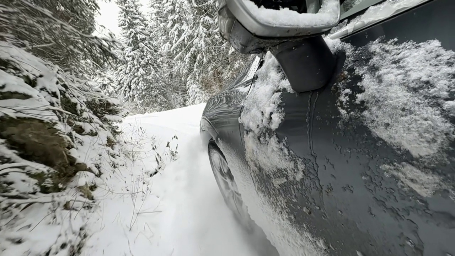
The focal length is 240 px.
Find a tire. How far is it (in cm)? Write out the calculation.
Location: (229, 186)
Edge pixels: (209, 142), (250, 232)
Size in pixels = sqrt((250 - 209)^2 + (232 - 142)^2) = 99 px
Actual size: about 56.0 cm
Depth = focal length * actual size / size in pixels = 240 * 56.0 / 99 = 135.8 cm
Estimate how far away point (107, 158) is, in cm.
199.7
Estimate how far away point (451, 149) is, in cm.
47.4
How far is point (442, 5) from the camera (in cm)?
54.2
